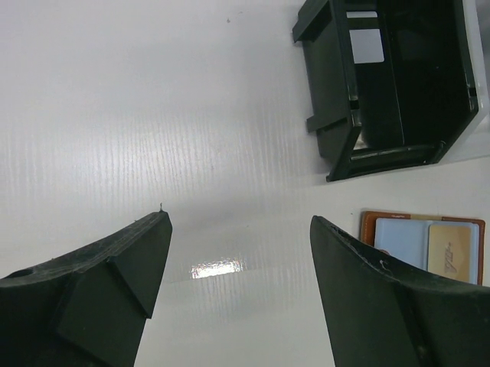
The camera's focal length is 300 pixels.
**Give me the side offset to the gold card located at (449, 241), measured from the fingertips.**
Right: 222 millimeters.

